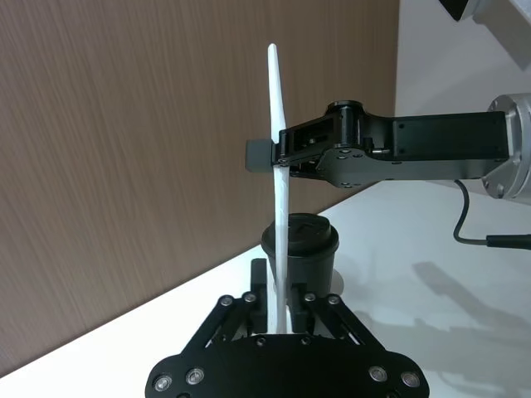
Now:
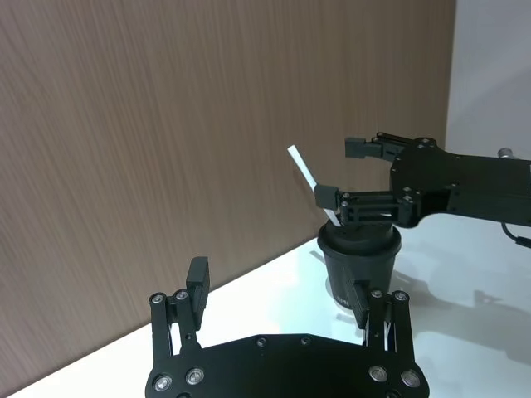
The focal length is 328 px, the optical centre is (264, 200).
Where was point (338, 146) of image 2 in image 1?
hidden
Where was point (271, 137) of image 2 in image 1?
[221, 140]
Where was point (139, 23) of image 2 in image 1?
[79, 25]
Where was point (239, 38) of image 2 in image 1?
[185, 43]
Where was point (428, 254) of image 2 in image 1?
[372, 253]
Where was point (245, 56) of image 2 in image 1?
[192, 61]
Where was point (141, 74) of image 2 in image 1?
[82, 76]
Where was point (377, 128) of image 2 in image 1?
hidden
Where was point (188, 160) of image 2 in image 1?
[135, 163]
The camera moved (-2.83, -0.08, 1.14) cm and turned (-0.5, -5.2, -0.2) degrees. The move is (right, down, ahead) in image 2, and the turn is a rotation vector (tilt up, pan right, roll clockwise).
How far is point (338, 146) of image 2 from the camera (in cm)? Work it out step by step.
Same point in image 1: hidden, so can't triangulate
Depth by eye: about 53.0 cm
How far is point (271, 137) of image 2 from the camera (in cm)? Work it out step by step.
Same point in image 1: (221, 140)
Lens distortion: small
Without the rotation = (221, 140) rotated by (0.5, 5.2, 0.2) degrees = (251, 137)
Shift in x = 251 - 271 = -20 px
Pixels from centre = 251 - 264 = -13 px
Depth = (focal length * move right - pixels from centre * move ahead) / shift = (328 * (-2.83) - (-13) * 1.14) / (-20) = (-928.24 - (-14.82)) / (-20) = -913.42 / (-20) = 45.7 cm
